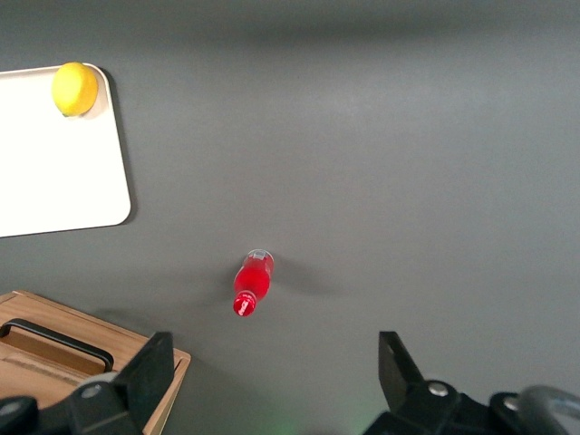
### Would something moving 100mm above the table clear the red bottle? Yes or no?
no

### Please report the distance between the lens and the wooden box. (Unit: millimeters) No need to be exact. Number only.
487

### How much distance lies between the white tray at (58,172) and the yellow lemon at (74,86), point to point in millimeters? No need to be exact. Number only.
155

